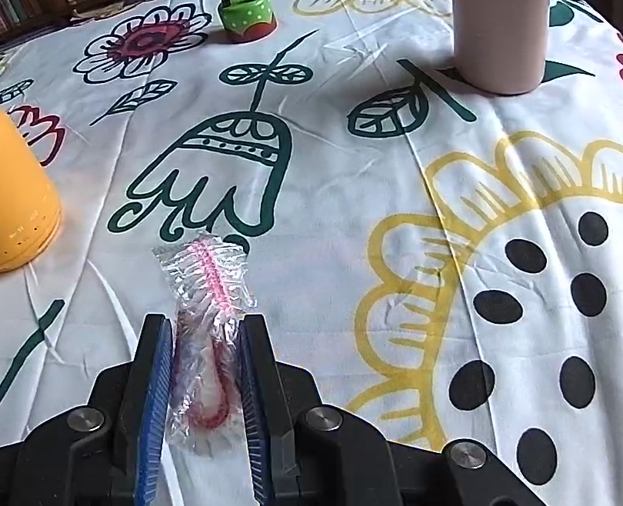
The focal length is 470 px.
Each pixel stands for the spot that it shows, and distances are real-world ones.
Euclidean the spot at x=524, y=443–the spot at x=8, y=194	10 in.
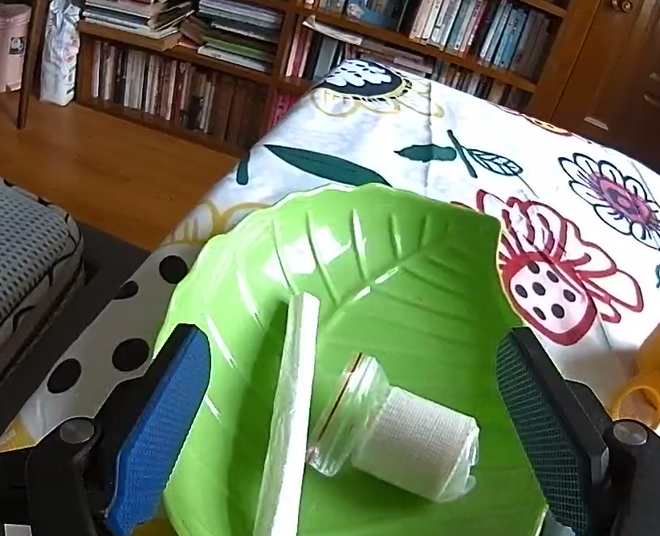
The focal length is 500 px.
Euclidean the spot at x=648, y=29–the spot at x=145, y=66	71 in.
